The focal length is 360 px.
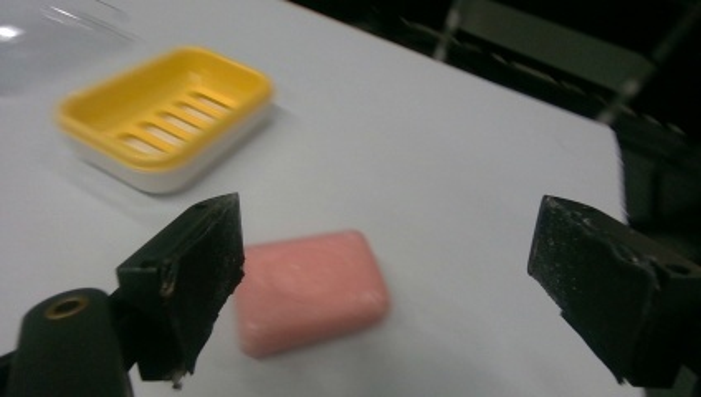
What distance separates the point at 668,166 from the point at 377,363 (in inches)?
82.30

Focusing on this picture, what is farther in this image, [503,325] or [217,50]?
[217,50]

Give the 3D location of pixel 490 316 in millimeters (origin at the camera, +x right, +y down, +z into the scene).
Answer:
(85, 72, 217)

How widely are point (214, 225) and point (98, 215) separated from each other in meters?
0.186

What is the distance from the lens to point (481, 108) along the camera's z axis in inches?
15.04

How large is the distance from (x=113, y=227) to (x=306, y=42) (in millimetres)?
299

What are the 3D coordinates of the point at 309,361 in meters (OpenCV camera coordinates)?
(-0.020, 0.083, 0.182)

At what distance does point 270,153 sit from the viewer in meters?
0.280

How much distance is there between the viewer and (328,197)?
0.260m

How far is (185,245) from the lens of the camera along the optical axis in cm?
6.8

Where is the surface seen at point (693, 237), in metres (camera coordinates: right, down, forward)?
(1.266, 0.145, 1.317)

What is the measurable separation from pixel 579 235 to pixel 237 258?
0.078m

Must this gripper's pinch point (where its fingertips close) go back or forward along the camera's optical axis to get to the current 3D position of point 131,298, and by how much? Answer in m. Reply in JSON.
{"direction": "back", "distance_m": 0.051}

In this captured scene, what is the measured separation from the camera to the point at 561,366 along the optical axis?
203 millimetres

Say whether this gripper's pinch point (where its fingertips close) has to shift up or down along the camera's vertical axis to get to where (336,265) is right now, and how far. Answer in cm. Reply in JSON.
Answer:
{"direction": "down", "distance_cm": 2.9}

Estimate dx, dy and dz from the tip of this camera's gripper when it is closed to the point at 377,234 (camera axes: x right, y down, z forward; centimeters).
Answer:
(1.0, 1.8, 13.3)

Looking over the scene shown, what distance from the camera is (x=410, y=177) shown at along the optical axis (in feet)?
0.951

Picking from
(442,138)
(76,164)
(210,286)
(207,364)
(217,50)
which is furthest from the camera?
(217,50)

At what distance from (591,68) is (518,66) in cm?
39.4

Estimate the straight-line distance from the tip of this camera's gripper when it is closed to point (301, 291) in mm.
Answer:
81

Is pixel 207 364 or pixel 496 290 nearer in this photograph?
pixel 207 364

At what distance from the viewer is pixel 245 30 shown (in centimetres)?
41.1

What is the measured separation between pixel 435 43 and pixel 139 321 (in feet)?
6.711

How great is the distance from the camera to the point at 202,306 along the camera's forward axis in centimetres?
7.3

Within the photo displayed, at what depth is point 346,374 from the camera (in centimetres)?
18.1

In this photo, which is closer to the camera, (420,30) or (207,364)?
(207,364)

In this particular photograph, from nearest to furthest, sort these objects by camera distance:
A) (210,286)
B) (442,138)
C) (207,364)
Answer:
1. (210,286)
2. (207,364)
3. (442,138)
